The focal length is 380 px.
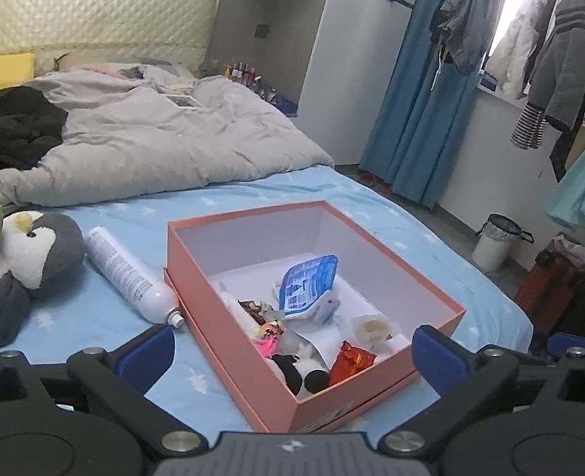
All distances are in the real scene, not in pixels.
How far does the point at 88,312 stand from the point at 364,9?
208.6 cm

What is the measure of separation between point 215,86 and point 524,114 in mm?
1315

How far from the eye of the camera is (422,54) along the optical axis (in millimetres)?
2127

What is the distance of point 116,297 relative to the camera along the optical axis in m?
0.53

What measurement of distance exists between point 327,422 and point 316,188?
0.70 m

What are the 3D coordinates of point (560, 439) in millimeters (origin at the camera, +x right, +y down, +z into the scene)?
(49, 37, 49)

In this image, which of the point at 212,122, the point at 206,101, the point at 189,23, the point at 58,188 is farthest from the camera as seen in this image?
the point at 189,23

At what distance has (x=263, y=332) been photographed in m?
0.48

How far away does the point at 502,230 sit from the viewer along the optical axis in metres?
1.92

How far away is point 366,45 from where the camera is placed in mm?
2042

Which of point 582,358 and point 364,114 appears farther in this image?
point 364,114

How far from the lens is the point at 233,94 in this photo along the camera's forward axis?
51.56 inches

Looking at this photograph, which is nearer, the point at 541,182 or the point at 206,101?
the point at 206,101

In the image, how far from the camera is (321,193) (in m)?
0.98

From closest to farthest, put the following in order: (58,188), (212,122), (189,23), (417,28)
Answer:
(58,188) → (212,122) → (189,23) → (417,28)

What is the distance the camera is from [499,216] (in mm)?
2037

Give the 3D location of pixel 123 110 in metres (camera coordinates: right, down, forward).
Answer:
(-0.480, -0.361, 0.959)

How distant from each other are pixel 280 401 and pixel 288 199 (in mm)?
618

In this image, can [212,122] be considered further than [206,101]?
No

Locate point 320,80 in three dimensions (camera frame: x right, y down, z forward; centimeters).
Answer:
(15.4, -88.6, 201.4)

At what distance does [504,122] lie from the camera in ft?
6.42

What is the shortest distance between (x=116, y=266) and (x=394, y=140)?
228.8 centimetres

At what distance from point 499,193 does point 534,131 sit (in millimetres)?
746
